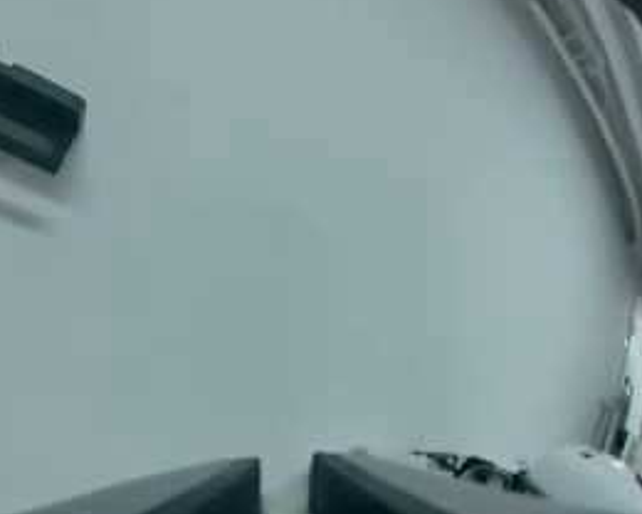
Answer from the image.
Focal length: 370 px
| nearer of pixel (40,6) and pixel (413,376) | Pixel (40,6). |
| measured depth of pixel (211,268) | 651 mm. |
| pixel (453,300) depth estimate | 1106 mm. |
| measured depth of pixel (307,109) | 784 mm. |
